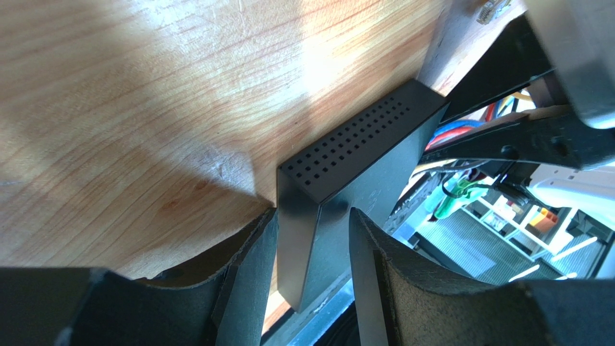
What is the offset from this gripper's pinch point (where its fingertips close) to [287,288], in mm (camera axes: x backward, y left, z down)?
(-62, 16, 58)

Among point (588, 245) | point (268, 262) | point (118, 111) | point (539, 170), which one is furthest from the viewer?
point (588, 245)

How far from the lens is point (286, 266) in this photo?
0.188 m

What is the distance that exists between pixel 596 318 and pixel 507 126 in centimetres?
14.1

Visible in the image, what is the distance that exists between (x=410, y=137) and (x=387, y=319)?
0.330 ft

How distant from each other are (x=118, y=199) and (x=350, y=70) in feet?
0.299

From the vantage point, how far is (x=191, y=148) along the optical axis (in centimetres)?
8.7

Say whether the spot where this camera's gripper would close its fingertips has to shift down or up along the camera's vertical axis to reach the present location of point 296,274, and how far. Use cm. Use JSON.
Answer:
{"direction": "down", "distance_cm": 3.8}

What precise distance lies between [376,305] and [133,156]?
0.236 feet

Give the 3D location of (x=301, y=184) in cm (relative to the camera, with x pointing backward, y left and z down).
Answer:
(-12.4, 0.4, 0.3)

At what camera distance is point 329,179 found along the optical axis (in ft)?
0.419

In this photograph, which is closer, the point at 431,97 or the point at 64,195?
the point at 64,195

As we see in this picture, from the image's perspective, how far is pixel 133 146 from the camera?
0.073 metres

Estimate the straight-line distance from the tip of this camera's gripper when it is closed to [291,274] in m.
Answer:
0.057

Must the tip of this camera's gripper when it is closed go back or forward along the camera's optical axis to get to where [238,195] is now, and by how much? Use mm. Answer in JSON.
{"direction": "back", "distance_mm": 29}

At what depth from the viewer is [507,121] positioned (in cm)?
15.4

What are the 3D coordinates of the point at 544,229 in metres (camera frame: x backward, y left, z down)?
(-3.898, -2.940, 0.682)

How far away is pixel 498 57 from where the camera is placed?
0.465 feet

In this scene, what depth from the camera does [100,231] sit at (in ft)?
0.269

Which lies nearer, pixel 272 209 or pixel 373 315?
pixel 373 315

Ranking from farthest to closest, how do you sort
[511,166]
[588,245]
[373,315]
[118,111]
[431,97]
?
[588,245] > [511,166] > [431,97] > [373,315] > [118,111]

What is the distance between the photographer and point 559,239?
3907 mm

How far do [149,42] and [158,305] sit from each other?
49 mm

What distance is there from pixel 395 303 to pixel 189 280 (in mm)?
44

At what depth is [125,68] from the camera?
61 millimetres

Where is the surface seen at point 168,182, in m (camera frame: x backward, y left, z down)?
(-0.089, 0.041, 0.002)

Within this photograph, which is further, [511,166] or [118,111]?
[511,166]
